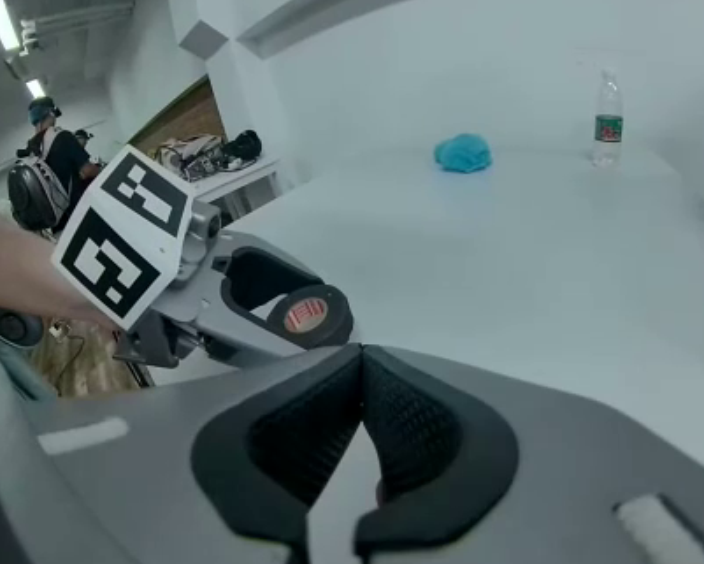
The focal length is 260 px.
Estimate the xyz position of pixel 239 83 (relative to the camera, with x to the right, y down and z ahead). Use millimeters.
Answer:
(-663, -1081, 1168)

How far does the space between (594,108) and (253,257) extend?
100.1cm

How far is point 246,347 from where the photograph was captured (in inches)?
6.72

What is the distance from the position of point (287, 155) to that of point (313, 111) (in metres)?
0.391

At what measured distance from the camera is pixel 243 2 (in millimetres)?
827

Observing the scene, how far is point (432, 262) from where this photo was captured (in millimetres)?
349

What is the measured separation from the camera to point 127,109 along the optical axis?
10.152 feet

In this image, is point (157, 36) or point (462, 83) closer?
point (462, 83)

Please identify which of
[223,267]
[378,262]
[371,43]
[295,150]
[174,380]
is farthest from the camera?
[295,150]

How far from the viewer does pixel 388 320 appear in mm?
293

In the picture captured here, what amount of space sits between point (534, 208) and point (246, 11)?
5.145ft

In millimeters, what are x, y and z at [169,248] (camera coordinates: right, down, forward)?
(-101, -14, 132)

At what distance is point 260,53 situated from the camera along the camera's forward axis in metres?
1.118

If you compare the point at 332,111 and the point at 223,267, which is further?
the point at 332,111

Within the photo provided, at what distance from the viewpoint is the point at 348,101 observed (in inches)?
40.26

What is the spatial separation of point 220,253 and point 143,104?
4.183 metres

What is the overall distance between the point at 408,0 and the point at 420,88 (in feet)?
1.119

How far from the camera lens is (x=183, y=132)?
2372 millimetres

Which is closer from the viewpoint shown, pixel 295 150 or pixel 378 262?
pixel 378 262

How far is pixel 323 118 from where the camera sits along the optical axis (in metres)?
1.170

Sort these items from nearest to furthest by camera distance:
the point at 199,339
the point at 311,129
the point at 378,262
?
the point at 199,339 → the point at 378,262 → the point at 311,129

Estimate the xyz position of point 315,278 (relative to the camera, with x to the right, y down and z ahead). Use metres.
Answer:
(-0.036, -0.003, 0.263)

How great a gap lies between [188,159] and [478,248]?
151.2 cm
